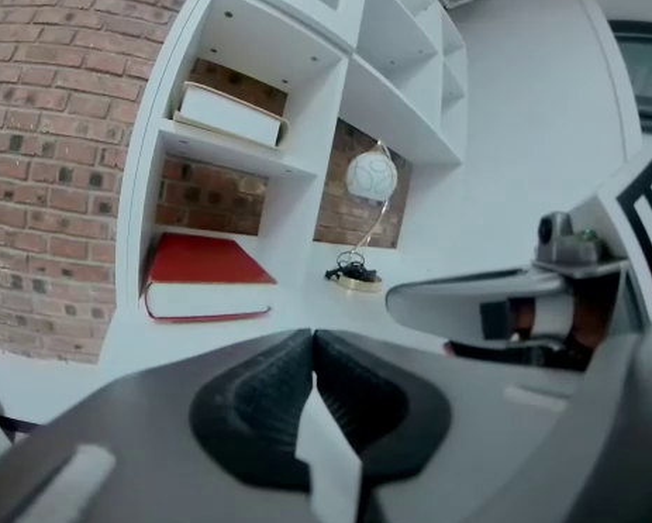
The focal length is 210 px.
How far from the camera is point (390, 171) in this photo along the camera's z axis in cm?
47.2

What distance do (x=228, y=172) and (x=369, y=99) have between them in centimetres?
43.6

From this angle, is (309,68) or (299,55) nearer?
(299,55)

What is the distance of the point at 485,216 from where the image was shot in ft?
2.332

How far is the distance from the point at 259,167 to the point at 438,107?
24.47 inches

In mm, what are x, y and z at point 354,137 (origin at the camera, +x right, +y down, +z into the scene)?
(118, -479, 736)

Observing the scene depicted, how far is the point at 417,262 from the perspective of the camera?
3.069 feet

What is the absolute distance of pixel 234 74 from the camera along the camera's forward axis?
1.345ft

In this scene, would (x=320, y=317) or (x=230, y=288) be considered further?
(x=320, y=317)

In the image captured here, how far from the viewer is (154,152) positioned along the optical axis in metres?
0.194

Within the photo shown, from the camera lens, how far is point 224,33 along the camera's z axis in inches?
8.93

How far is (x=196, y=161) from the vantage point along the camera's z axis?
450mm

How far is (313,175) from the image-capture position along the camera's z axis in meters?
0.353

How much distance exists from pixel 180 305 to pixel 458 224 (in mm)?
931

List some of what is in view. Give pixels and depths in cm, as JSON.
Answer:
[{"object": "red book", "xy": [204, 271], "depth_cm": 27.6}]

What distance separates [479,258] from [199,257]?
902 millimetres

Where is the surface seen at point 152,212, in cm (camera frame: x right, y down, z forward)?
(-33.0, -8.3, 32.2)

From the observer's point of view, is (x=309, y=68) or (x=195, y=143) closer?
(x=195, y=143)
